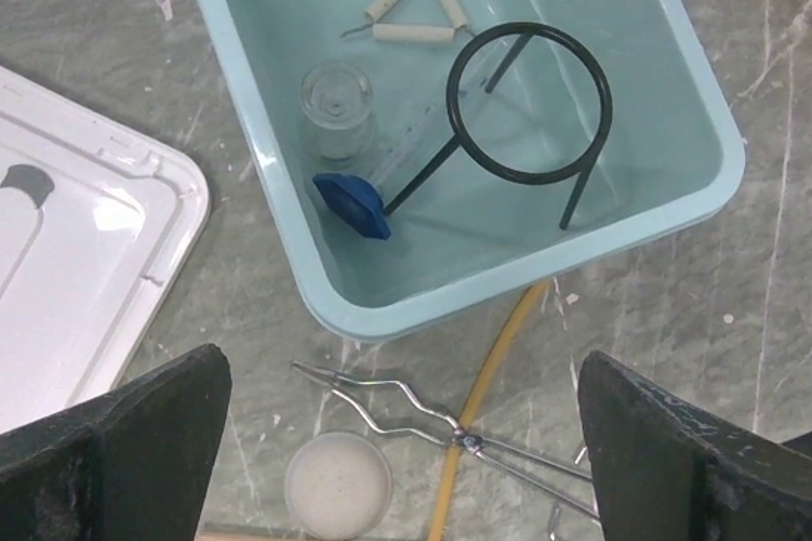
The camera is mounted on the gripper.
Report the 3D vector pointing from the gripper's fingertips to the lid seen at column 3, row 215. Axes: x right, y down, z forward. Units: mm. (-253, -58, 238)
